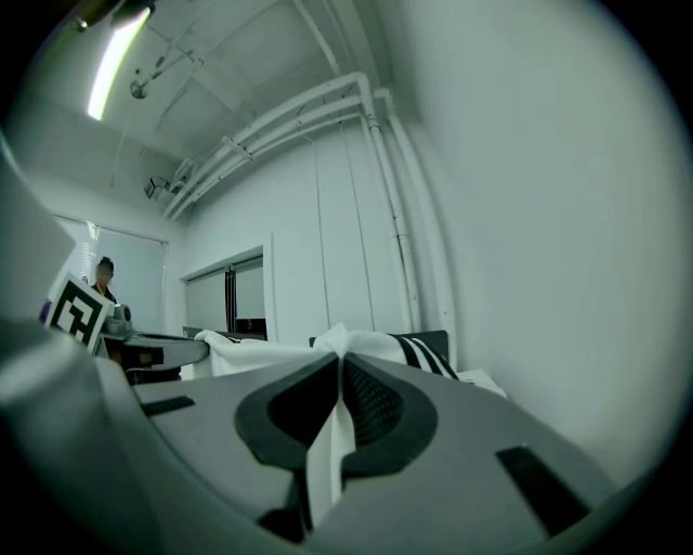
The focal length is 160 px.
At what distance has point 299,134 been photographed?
1.260 meters

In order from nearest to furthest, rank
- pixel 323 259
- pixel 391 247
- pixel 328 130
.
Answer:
pixel 391 247
pixel 323 259
pixel 328 130

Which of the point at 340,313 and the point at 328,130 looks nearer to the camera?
the point at 340,313

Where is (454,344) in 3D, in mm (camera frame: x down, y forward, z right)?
(378, 737, 566)

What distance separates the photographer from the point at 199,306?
1836mm

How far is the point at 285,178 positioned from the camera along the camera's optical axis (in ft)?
4.537

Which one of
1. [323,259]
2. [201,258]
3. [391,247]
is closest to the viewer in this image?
[391,247]

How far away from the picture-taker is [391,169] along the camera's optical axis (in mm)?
1015

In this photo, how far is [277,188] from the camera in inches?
55.04

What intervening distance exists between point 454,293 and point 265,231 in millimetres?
1538

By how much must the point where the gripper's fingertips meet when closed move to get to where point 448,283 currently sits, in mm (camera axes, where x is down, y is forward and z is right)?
(5, 705, 562)

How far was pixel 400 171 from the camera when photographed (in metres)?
1.045

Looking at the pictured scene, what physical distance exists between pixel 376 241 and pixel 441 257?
16.13 inches

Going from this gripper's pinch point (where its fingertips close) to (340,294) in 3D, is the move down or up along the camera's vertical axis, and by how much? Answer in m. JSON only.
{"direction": "down", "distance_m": 0.089}

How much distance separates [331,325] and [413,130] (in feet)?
5.470

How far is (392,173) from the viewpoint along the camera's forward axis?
3.304ft

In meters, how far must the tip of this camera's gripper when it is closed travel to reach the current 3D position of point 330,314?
1.008

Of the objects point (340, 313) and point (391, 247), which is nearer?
point (391, 247)

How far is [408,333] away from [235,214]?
201.8 cm

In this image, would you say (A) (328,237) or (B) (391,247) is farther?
(A) (328,237)

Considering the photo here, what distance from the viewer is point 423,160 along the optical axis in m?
0.997

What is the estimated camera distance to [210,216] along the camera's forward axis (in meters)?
1.797

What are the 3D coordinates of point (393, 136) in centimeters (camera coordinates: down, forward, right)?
(-113.3, 109.6, 38.2)

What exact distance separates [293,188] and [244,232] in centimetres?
68.4

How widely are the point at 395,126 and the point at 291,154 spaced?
103.0 centimetres

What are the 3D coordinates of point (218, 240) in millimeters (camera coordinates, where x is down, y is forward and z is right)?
(-391, 1640, -1544)

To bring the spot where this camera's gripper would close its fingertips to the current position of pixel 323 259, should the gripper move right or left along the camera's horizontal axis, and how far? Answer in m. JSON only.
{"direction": "left", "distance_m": 0.165}
